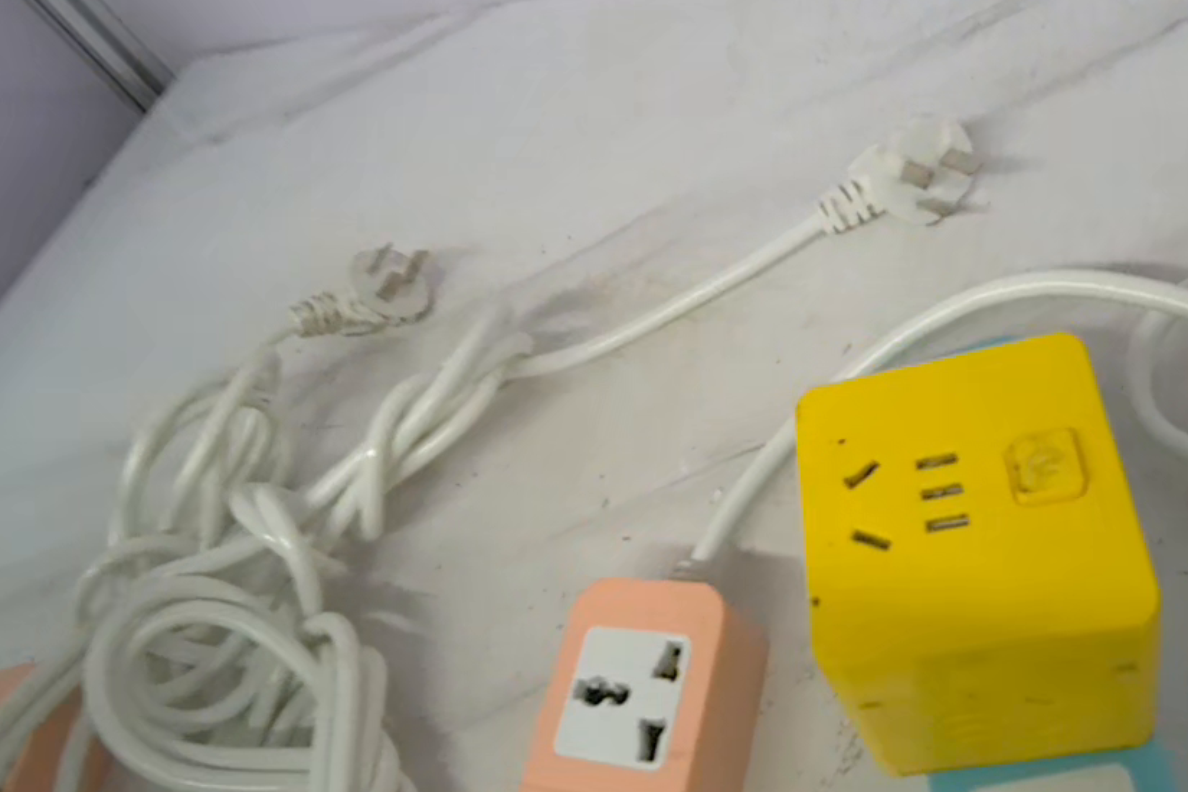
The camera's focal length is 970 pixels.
Question: how wide would u say the yellow cube near x=979, y=575 is
Measure in cm.
Answer: 5.9 cm

Question: Find the depth of the yellow cube near x=979, y=575. Measure in cm.
Answer: 17.1 cm

